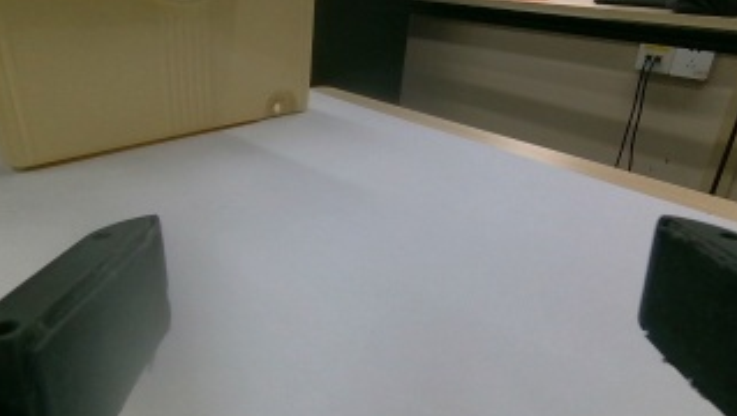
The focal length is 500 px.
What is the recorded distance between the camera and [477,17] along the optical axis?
1.69m

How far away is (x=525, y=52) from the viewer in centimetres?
161.6

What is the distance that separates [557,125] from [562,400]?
1.53 metres

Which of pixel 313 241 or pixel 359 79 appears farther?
pixel 359 79

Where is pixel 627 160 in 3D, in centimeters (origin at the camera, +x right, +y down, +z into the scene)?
(77.2, -14.2, 151.0)

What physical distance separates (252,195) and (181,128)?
16.2cm

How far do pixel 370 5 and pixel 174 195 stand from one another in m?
1.01

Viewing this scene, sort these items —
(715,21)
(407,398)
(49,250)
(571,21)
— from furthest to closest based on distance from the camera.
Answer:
(571,21)
(715,21)
(49,250)
(407,398)

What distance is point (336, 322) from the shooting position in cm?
27.0

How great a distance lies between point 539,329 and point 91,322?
0.804 ft

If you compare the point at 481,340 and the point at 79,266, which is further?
the point at 481,340

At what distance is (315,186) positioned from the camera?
0.43 metres

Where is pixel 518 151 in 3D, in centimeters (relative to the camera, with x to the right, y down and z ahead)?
(16.9, -6.4, 56.8)

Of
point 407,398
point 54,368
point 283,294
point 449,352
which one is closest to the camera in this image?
point 54,368

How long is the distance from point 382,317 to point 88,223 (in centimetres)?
23.2

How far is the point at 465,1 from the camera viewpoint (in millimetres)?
1683

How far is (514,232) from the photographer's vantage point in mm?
364

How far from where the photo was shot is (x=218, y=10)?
0.48 m

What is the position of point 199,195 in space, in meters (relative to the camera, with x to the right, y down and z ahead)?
(-0.136, -0.010, 0.402)

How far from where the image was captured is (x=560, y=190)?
1.418 feet

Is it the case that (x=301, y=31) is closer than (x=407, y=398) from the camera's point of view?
No

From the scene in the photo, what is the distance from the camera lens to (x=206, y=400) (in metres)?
0.22

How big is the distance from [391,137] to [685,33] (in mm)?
1129
